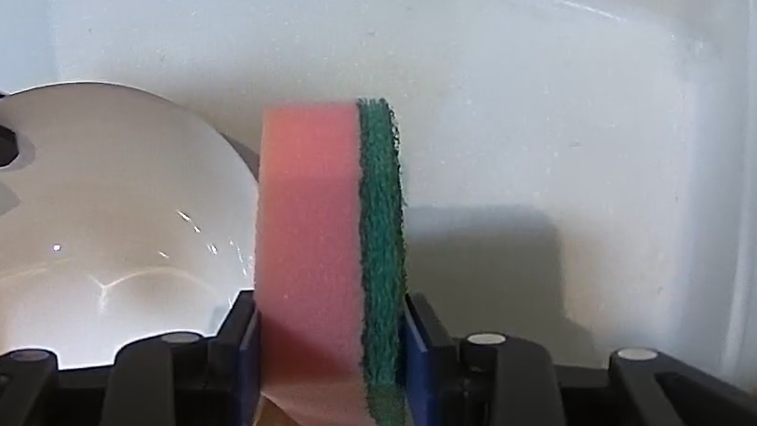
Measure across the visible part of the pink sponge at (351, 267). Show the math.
Real size ≈ 3.0 cm
Opposite edges: (255, 267), (405, 267)
Size in the image = 405 - 255 = 150 px
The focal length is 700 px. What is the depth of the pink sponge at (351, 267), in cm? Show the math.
Distance = focal length * real size / size in the image = 700 * 3.0 / 150 = 14.0 cm
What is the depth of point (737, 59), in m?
0.27
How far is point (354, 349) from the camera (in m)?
0.13
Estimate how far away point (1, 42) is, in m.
0.36
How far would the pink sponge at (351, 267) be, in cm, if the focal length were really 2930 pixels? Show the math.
Distance = focal length * real size / size in the image = 2930 * 3.0 / 150 = 58.6 cm
